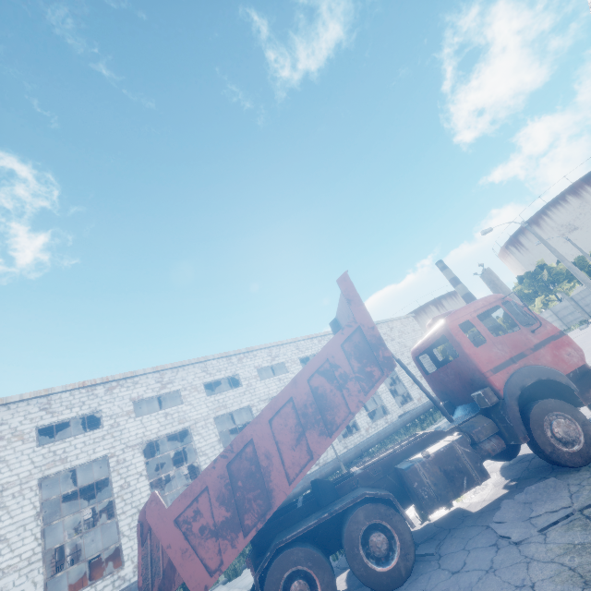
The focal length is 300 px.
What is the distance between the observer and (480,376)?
6613mm

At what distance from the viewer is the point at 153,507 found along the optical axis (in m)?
5.54

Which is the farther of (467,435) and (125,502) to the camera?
(125,502)

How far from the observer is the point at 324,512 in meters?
5.65

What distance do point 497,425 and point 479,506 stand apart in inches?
70.8

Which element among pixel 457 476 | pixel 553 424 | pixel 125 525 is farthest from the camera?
pixel 125 525

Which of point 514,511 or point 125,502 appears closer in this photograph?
point 514,511

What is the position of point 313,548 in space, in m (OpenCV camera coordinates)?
(0.33, 4.63, 5.41)

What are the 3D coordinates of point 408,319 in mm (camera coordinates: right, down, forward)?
(15624, 3380, 40812)

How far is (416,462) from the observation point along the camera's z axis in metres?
5.68

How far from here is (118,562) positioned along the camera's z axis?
628 inches

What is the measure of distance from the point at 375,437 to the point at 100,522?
2708 centimetres

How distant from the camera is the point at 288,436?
19.8 feet

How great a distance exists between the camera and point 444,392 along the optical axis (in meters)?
8.42

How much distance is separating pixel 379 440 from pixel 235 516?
17.4 m

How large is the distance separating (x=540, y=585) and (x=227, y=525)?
4.65 meters

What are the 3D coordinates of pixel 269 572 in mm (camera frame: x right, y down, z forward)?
(-463, 4866, 5199)

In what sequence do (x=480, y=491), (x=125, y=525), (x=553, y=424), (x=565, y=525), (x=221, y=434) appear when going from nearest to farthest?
(x=565, y=525), (x=553, y=424), (x=480, y=491), (x=125, y=525), (x=221, y=434)

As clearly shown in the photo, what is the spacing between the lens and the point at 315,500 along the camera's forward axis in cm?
618

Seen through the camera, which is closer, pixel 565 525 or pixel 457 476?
pixel 565 525

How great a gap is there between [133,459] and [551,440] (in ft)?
61.9

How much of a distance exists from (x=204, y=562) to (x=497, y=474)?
23.6ft

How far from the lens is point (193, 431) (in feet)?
62.1
